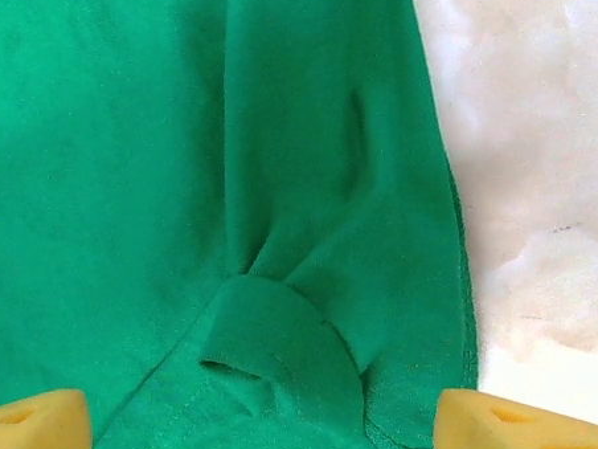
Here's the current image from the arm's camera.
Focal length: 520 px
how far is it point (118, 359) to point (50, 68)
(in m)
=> 0.103 m
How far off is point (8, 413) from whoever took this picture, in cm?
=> 7.7 cm
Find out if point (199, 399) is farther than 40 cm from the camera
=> no
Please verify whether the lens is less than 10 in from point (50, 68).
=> yes
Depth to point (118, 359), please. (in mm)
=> 167 mm
